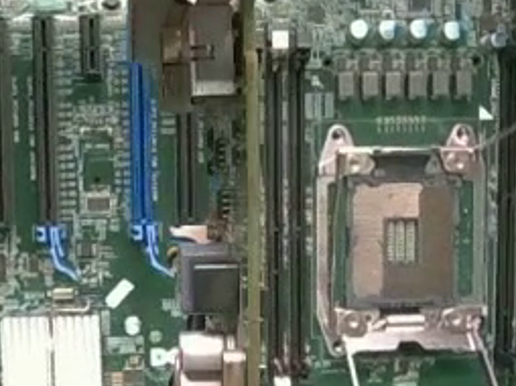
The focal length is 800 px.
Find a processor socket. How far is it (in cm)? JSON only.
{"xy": [401, 210], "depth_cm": 35.5}
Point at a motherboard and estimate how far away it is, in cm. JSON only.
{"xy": [429, 47], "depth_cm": 35.2}
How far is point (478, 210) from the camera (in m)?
0.358
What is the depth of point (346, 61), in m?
0.351
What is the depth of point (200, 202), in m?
0.354
